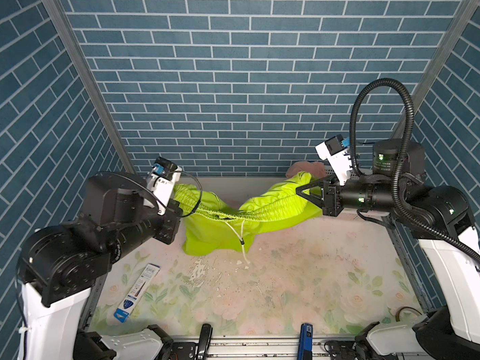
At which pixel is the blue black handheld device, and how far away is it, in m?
(305, 352), 0.741 m
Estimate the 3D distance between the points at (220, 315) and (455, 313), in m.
0.633
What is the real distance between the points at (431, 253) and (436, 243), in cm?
2.5
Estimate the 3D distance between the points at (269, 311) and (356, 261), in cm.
39.1
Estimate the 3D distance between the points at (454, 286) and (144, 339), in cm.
63.3
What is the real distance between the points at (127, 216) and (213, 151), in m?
0.863
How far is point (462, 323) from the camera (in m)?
0.395
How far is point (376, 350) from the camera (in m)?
0.628
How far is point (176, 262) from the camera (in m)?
0.958
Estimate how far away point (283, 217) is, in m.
0.558
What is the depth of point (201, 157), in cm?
119.5
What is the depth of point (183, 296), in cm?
87.5
